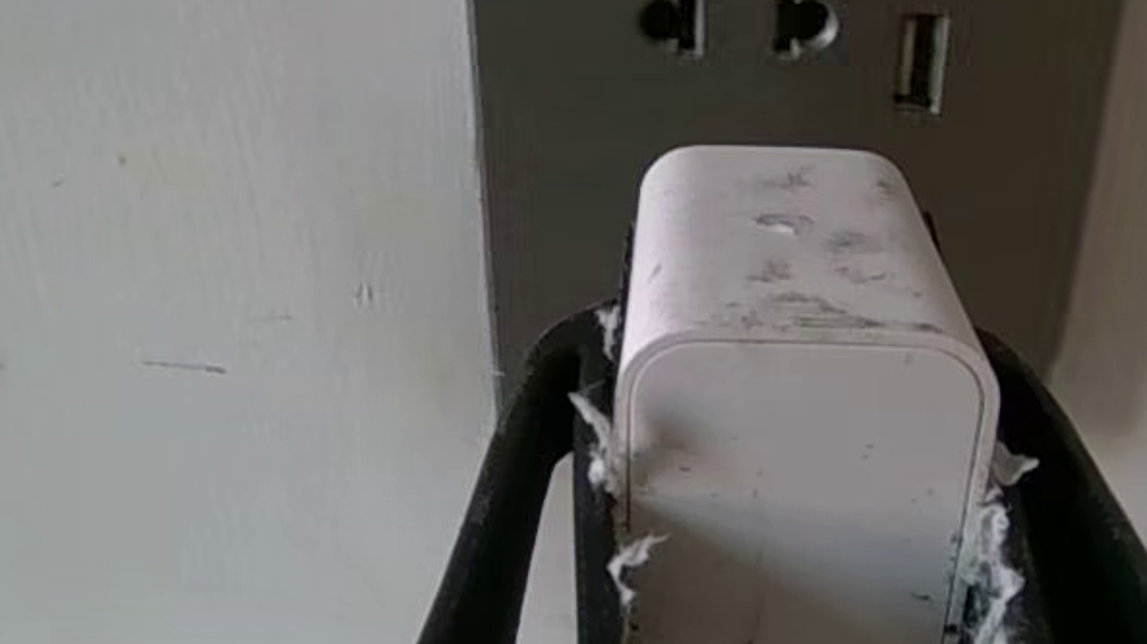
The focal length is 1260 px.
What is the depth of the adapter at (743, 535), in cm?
10.0
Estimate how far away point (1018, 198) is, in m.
0.179
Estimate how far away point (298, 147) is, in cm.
18.0
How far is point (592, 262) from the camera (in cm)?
18.2
